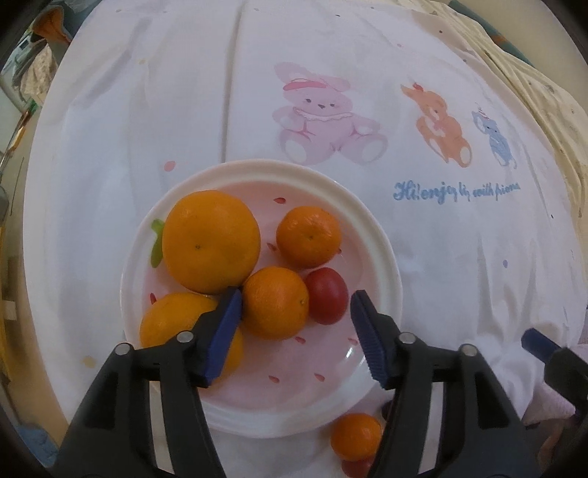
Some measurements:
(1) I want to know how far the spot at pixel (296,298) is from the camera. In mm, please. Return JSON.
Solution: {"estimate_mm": 130}
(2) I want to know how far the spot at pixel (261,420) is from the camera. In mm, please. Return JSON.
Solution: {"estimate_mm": 113}
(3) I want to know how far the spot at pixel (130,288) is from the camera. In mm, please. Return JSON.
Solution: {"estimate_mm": 122}
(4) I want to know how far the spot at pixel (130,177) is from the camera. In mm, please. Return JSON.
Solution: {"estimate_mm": 149}
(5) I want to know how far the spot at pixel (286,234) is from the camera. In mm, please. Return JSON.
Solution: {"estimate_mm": 145}
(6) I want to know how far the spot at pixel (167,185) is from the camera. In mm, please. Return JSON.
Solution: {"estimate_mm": 157}
